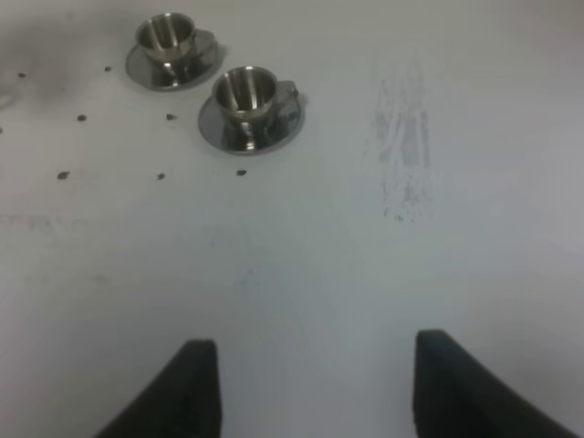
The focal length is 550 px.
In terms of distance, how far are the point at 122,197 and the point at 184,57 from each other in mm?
158

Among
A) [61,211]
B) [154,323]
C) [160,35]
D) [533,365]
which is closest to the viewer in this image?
[533,365]

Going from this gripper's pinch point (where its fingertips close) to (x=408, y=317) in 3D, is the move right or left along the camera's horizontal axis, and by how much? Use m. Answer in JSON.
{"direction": "right", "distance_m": 0.075}

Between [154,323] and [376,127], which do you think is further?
[376,127]

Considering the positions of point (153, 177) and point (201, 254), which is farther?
point (153, 177)

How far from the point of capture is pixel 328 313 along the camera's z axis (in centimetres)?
37.7

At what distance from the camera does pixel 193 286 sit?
0.401 meters

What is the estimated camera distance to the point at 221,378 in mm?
357

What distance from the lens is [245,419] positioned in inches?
13.37

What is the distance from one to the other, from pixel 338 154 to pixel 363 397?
0.208m

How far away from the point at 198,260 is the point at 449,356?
32.8cm

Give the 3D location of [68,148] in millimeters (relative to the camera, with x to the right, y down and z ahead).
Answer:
(-201, -68, 504)

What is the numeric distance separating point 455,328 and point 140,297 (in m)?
0.220

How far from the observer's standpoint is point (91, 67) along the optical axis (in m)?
0.575

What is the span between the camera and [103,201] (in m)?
0.461

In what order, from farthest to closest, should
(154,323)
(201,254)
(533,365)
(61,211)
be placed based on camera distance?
(61,211)
(201,254)
(154,323)
(533,365)

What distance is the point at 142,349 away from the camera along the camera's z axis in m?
0.375

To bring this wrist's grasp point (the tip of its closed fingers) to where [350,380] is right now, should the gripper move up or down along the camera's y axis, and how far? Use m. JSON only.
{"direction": "down", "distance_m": 0.069}

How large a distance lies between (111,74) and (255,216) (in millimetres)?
248

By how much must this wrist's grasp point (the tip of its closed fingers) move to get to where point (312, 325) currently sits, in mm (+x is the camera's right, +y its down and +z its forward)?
(11, 39, 253)

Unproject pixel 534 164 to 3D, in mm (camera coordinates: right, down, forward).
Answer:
(192, -45, 436)

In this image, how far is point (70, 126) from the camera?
1.712ft

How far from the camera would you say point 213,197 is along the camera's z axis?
452 millimetres

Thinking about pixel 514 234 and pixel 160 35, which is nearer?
pixel 514 234

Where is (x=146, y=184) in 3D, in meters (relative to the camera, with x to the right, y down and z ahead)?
(-0.122, -0.032, 0.468)

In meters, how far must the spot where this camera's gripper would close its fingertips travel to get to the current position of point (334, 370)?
0.243

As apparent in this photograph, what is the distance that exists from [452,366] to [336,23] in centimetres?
53.2
